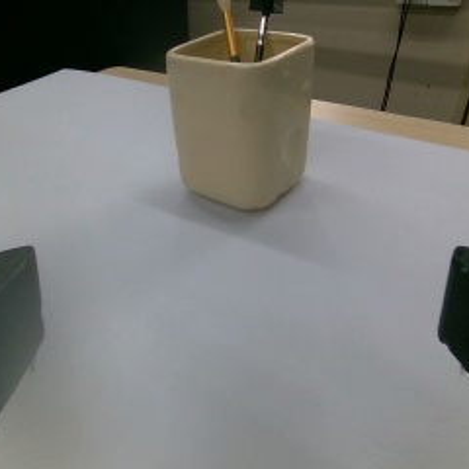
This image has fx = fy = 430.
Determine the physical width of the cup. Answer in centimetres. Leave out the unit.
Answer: 9.8
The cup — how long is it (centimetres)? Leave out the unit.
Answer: 13.7
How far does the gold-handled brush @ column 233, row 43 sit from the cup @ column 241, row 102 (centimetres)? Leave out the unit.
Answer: 8.3
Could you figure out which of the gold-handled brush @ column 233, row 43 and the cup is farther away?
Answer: gold-handled brush
